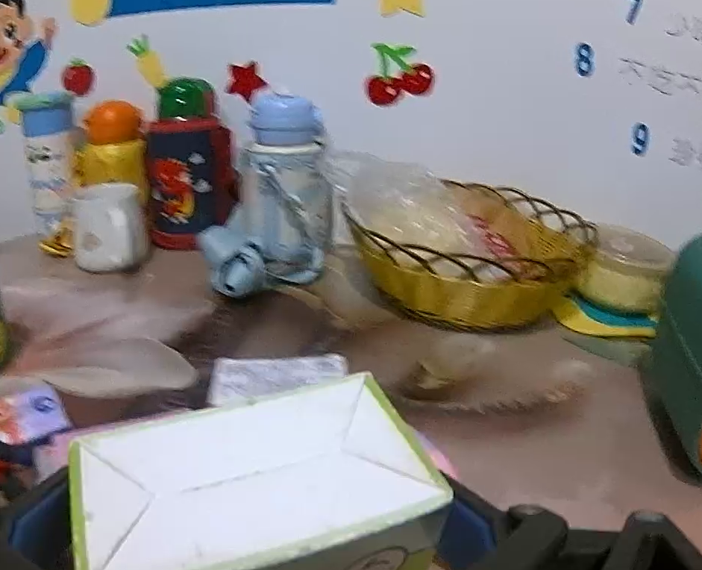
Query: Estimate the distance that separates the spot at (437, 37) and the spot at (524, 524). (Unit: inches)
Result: About 23.7 inches apart.
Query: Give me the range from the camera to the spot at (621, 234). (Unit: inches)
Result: Roughly 22.2 inches.
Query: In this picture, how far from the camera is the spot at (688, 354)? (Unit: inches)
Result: 12.8 inches from the camera.
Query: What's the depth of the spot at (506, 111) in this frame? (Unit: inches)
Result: About 24.0 inches.
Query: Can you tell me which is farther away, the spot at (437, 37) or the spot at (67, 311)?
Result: I'd go with the spot at (437, 37).
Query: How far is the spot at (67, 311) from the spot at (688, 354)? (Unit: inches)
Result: Around 20.9 inches, point to point.
